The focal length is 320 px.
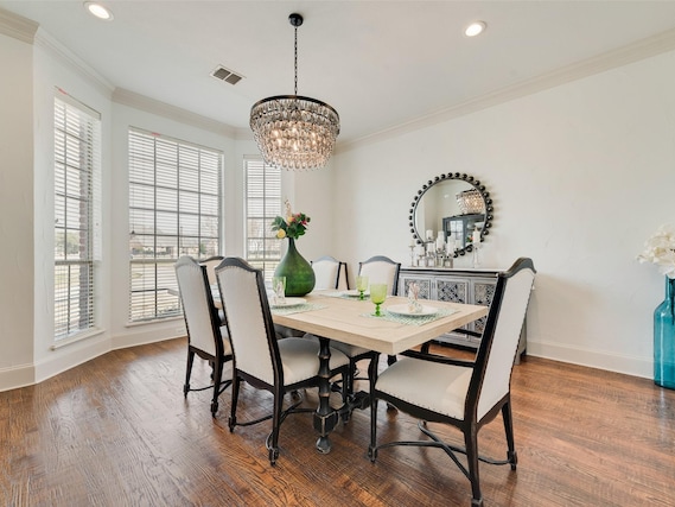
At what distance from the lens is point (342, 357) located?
1.88m

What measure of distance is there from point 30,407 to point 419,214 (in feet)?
13.1

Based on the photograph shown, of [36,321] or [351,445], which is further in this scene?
[36,321]

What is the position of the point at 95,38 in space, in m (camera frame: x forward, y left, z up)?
(2.67, 2.00, 1.78)

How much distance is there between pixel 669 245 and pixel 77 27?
4808mm

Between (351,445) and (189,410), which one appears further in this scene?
(189,410)

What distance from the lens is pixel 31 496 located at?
1405mm

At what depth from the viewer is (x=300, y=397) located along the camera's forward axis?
7.75 ft

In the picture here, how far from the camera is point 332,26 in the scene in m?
2.41

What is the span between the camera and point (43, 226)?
2.72 metres

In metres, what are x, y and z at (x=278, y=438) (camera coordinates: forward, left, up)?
(1.68, 0.31, -0.97)

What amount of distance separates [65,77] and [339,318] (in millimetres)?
3422

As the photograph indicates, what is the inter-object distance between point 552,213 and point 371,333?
2699mm

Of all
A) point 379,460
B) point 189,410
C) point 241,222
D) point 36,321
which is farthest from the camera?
point 241,222

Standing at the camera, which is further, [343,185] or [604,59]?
[343,185]

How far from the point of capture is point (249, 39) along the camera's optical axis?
8.48 ft

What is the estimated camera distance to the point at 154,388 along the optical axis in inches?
99.1

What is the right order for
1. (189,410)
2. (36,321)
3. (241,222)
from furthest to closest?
(241,222)
(36,321)
(189,410)

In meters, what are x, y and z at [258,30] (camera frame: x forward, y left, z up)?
(2.46, 0.61, 1.72)

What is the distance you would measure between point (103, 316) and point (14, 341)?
892 millimetres

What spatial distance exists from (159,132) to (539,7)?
395 centimetres

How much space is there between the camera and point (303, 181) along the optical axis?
15.6 feet

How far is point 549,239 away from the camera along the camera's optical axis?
3075 millimetres
